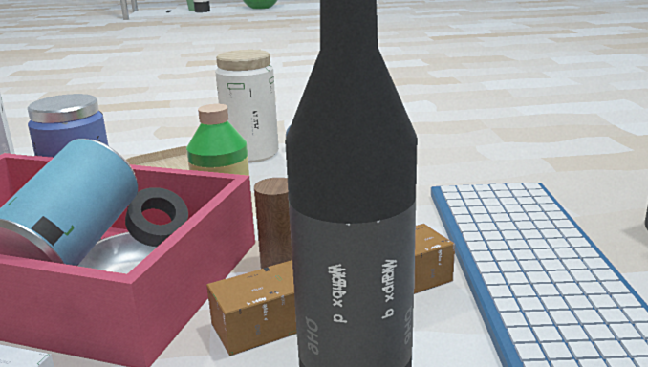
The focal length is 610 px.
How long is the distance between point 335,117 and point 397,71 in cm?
103.6

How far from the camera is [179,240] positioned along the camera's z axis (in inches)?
18.82

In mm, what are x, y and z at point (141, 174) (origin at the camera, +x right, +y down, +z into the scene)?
(-186, -9, 622)

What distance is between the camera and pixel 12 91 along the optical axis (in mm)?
1270

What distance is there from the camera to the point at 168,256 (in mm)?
465

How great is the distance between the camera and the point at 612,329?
45.0cm

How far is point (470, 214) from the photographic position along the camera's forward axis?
2.090 ft

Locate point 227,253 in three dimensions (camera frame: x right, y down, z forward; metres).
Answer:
(-0.089, 0.065, 0.565)

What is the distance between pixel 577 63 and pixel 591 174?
659 mm

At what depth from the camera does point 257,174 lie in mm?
798

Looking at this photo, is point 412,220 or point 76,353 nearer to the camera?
point 412,220

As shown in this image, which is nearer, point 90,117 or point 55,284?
point 55,284

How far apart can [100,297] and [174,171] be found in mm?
200

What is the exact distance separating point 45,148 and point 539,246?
0.524 meters

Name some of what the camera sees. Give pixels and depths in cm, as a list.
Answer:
- jar [249,99]: 79.7 cm
- cylinder [272,221]: 54.4 cm
- keyboard [562,304]: 48.0 cm

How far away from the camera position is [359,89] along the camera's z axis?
0.315 metres

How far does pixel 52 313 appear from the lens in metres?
0.459
